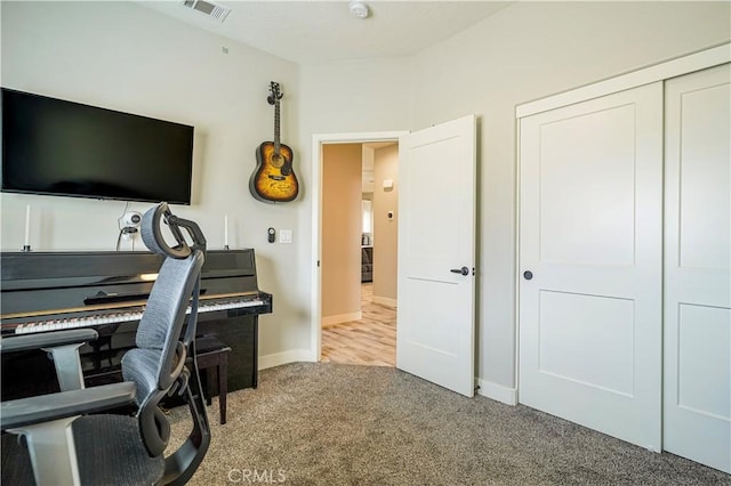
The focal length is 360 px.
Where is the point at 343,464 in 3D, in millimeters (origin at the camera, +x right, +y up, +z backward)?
(-109, -1092, -1785)

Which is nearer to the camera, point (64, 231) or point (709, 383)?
point (709, 383)

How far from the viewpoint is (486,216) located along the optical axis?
2.66m

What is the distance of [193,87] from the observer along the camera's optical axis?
276 centimetres

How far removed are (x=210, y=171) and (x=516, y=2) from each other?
250 cm

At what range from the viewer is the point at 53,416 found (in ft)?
2.37

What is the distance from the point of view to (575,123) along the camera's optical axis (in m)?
2.23

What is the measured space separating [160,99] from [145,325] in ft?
6.92

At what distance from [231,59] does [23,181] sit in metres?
1.69

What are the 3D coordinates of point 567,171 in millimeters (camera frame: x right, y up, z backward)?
(1260, 446, -2270)

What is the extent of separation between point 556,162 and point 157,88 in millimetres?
2783

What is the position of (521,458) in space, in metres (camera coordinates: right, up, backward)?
(0.80, -1.10, -1.86)

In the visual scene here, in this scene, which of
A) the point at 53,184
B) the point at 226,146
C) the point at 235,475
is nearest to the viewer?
the point at 235,475

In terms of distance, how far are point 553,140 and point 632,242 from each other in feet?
2.54

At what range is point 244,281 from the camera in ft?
8.73

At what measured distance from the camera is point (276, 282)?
10.6ft

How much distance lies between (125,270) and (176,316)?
1.51 meters

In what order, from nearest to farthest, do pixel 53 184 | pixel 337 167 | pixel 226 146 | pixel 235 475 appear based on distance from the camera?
pixel 235 475
pixel 53 184
pixel 226 146
pixel 337 167

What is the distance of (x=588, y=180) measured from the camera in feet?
7.15

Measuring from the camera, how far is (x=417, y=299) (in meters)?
3.01

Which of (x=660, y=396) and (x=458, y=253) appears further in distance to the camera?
(x=458, y=253)

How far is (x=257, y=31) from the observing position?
2.81 metres

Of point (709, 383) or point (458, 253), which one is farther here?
point (458, 253)
